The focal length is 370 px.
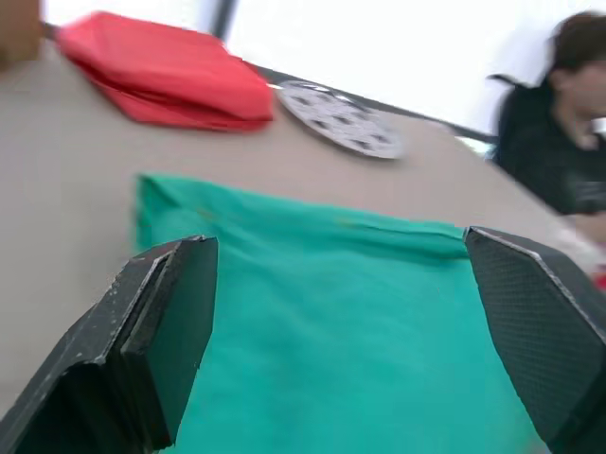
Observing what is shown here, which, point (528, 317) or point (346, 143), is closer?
point (528, 317)

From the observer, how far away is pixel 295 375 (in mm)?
209

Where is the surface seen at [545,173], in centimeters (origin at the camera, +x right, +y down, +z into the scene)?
(60.4, -13.1, 92.5)

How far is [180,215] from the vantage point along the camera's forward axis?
25.3cm

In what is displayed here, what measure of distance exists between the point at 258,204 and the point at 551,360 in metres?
0.246

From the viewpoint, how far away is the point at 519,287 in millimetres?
74

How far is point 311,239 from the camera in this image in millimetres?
306

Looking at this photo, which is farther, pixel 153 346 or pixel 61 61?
pixel 61 61

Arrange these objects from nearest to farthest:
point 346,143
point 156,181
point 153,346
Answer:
point 153,346, point 156,181, point 346,143

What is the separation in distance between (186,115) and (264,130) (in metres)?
0.106

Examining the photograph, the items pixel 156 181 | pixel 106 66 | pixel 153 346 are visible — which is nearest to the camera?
pixel 153 346

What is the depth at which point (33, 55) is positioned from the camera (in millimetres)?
368

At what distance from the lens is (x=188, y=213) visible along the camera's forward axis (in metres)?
0.259

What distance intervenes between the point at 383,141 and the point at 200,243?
0.533m

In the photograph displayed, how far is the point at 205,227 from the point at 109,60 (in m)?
0.251

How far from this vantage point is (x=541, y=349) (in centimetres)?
6.8

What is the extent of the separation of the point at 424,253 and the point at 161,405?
32.2cm

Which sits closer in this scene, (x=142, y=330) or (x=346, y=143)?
(x=142, y=330)

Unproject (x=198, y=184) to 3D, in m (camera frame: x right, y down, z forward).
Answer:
(-0.079, -0.031, 0.281)

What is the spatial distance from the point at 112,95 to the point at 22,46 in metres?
0.081

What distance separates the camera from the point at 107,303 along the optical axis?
0.208 ft

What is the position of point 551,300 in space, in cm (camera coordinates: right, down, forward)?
(4.3, 1.3, 6.5)

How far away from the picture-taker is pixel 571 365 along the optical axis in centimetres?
6.0
